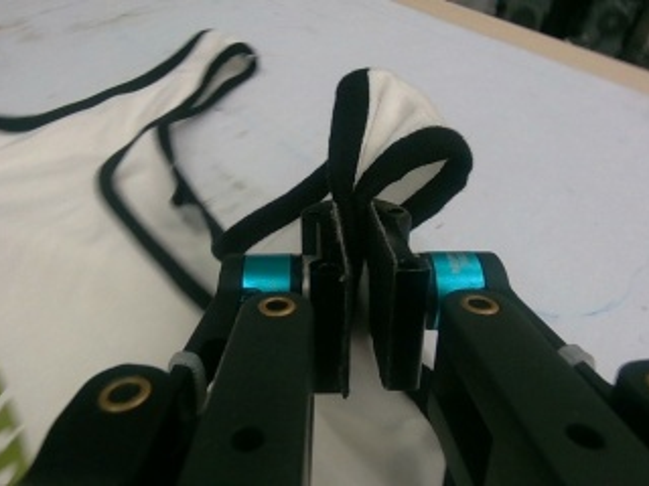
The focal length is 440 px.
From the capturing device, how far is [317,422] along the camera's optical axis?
0.486ft

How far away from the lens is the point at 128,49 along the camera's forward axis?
0.33 m

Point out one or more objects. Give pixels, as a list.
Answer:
- folded black-edged strap (386,130)

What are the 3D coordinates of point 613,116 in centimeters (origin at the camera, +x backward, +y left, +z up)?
(-27.2, -17.5, 7.7)

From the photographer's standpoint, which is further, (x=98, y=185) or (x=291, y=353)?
(x=98, y=185)

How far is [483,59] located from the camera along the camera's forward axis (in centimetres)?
32.1

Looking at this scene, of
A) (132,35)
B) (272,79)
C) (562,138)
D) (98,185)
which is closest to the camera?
(98,185)

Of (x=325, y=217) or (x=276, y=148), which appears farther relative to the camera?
(x=276, y=148)

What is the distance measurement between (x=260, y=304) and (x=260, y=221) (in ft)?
0.40

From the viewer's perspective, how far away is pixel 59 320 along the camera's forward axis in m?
0.17

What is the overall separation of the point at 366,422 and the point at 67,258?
0.15m

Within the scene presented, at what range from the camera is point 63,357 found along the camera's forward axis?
0.523ft

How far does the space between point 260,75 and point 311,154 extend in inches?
3.82

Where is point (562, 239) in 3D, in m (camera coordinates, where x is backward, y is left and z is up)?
(-0.204, -0.108, 0.001)

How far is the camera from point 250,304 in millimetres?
74

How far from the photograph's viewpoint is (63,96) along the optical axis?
0.28 meters

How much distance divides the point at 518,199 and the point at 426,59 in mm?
150

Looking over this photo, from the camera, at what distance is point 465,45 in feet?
1.10
